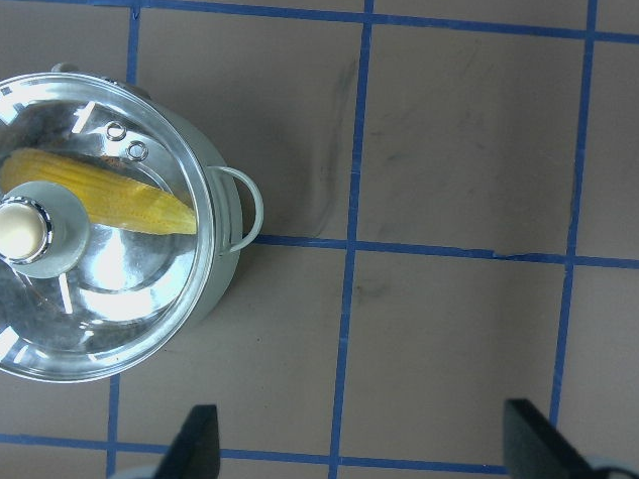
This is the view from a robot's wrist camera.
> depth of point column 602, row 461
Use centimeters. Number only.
51.6
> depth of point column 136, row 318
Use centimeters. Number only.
44.0
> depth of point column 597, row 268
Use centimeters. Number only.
50.3
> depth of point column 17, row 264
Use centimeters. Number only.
31.6
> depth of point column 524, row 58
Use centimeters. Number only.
48.9
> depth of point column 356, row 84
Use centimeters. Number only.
49.1
